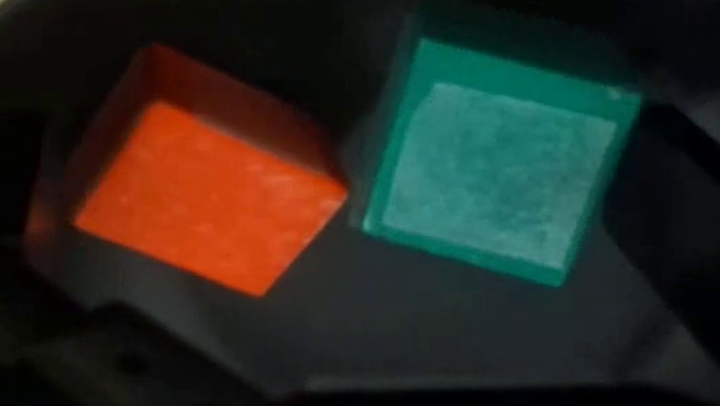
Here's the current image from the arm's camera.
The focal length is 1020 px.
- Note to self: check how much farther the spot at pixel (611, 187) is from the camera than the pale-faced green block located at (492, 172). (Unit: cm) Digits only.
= 2.4
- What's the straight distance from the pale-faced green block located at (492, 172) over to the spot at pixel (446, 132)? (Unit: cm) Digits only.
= 0.9
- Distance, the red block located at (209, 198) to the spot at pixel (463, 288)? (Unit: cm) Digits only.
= 6.1
